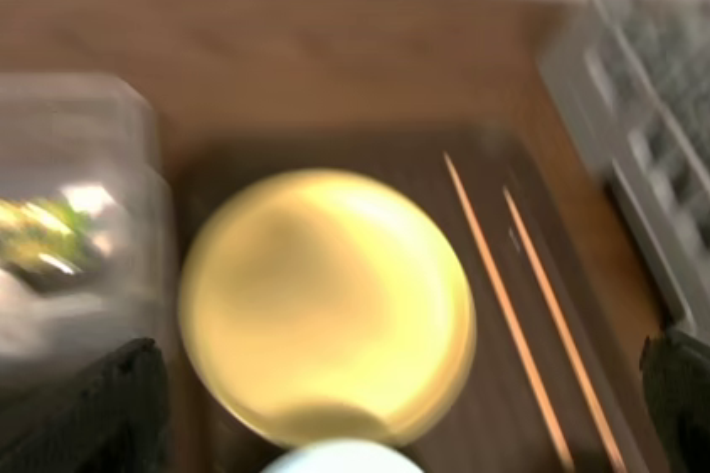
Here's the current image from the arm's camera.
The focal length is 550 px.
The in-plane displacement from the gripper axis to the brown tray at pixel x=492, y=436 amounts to 0.059 meters to the right and 0.234 meters down.
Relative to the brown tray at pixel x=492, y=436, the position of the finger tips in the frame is higher.
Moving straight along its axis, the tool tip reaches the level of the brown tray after 0.167 meters.
